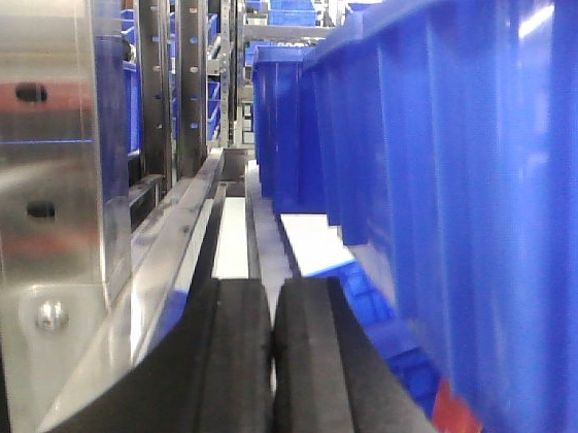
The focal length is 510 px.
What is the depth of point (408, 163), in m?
0.245
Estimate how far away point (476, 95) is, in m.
0.179
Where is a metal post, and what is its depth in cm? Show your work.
Location: (197, 38)
Edge pixels: (177, 57), (206, 57)
Span in pixels = 206 - 177 = 29 px
Actual span ~ 5.0 cm
Depth = focal length * actual span / span in pixels = 510 * 5.0 / 29 = 87.9 cm
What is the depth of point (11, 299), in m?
0.238
